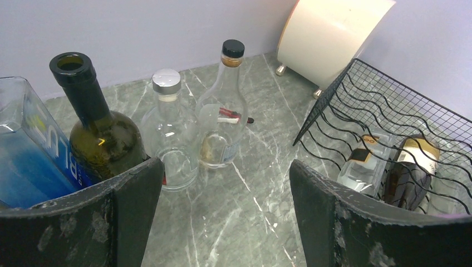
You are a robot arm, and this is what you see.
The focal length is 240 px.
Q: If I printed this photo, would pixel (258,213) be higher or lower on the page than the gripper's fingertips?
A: lower
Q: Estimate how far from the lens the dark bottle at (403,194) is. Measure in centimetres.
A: 44.6
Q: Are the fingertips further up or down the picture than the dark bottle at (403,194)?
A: up
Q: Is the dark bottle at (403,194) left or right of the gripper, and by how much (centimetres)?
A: 32.1 to the right
